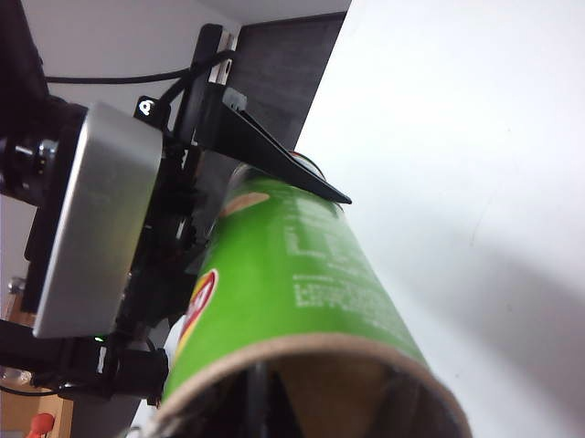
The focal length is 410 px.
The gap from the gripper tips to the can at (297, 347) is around 16 millimetres.
